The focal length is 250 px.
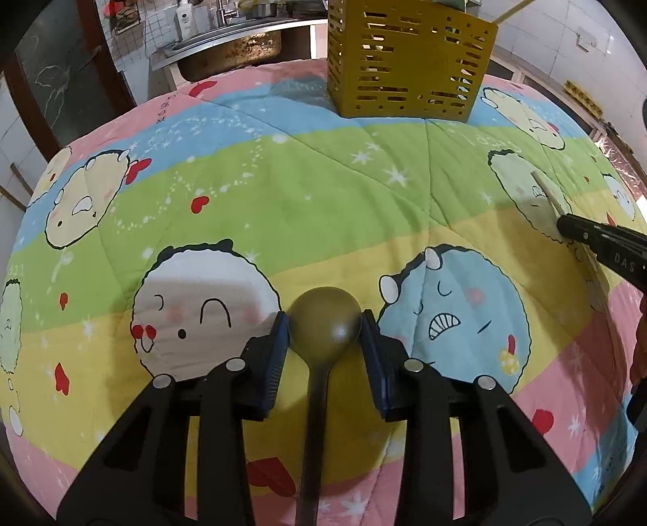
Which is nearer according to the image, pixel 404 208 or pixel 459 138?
pixel 404 208

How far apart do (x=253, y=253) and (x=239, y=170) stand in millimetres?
71

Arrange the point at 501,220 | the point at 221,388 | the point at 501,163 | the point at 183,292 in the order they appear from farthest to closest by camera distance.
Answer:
the point at 501,163
the point at 501,220
the point at 183,292
the point at 221,388

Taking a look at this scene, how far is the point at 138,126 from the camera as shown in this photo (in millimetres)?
220

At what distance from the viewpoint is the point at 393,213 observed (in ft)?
0.488

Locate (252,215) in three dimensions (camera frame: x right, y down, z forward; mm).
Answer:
(-44, -26, 149)

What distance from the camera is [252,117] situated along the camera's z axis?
20.0cm

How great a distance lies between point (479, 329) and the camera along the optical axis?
0.370 ft

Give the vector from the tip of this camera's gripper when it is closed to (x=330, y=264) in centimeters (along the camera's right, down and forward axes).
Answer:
(0.4, -3.1, 0.4)

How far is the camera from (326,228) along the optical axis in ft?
0.473

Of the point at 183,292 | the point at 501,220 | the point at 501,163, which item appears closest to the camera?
the point at 183,292

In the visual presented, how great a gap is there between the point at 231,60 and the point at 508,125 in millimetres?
948

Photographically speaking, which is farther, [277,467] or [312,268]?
[312,268]

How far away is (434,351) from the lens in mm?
110

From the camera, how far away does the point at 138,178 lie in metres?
0.170

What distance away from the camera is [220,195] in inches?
6.18

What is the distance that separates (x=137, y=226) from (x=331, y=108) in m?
0.200

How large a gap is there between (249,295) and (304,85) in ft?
0.774

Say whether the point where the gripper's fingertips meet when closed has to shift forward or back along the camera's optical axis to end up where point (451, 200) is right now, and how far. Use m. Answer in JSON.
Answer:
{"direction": "forward", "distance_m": 0.023}

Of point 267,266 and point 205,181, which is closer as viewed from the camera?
point 267,266

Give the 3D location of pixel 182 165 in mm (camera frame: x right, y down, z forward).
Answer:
(-117, -76, 173)

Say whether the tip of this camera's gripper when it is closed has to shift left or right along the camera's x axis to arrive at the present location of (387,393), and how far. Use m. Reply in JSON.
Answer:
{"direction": "right", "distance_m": 0.020}

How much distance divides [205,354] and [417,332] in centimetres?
10.8

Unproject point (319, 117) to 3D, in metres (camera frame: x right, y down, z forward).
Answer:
(-0.004, -0.127, 0.201)

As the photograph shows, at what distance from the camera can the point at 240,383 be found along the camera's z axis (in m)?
0.070

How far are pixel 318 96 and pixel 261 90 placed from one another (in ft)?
0.216

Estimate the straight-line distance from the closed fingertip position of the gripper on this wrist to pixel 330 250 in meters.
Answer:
0.040
